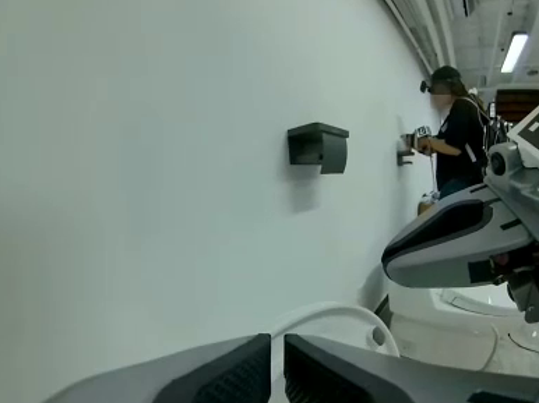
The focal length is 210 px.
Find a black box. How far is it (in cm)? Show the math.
Position in the image: (319, 145)
Edges: (317, 123), (317, 165)
Size in the image = 165 − 123 = 42 px
Real size ≈ 10.8 cm
Depth = focal length × real size ÷ size in the image = 210 × 10.8 ÷ 42 = 54.0 cm
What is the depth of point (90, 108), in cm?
25.5
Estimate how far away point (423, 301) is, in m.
0.805
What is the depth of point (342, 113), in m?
0.756
